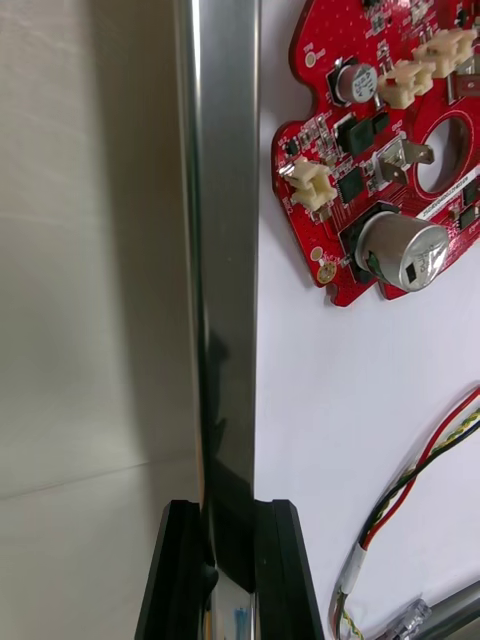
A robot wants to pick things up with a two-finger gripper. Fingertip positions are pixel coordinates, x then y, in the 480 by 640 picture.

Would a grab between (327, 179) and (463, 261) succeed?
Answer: Yes

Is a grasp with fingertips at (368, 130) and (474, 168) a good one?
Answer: No

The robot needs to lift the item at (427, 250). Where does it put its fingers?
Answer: [[366, 313], [422, 177]]

